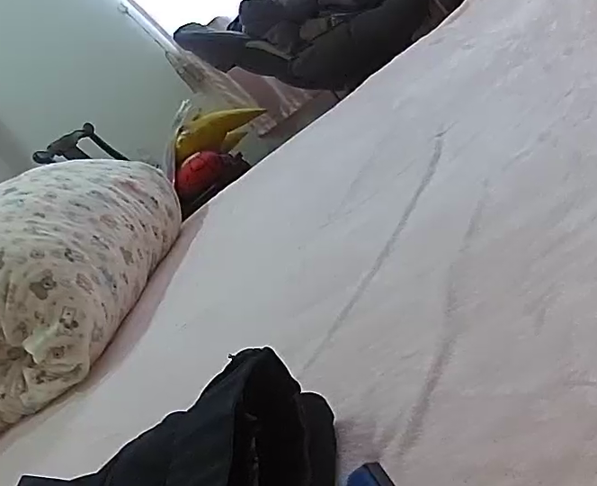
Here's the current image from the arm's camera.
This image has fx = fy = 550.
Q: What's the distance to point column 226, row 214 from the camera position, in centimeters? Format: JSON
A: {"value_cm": 111.2}
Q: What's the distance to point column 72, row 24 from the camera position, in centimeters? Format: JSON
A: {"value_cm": 235.4}
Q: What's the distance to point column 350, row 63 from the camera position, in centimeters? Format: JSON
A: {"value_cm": 161.7}
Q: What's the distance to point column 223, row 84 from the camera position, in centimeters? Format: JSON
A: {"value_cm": 239.3}
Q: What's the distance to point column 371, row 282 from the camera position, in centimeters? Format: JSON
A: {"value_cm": 44.8}
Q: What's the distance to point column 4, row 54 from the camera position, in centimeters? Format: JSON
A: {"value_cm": 238.2}
